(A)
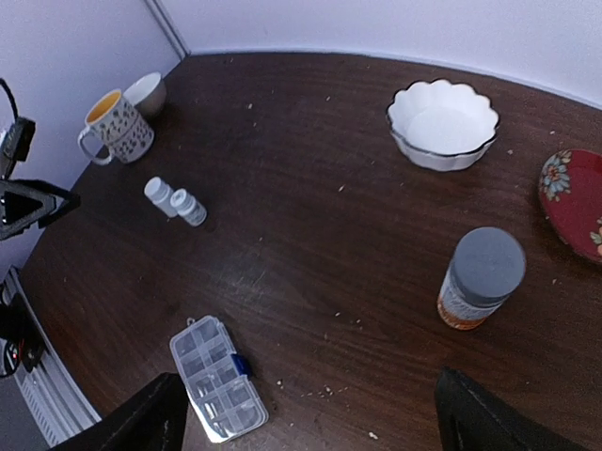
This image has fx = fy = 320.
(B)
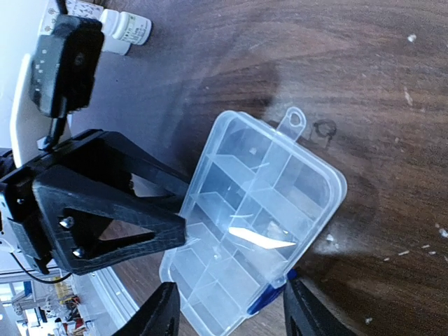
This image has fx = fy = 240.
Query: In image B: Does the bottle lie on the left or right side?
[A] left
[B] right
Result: A
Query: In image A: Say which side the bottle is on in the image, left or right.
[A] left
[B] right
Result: B
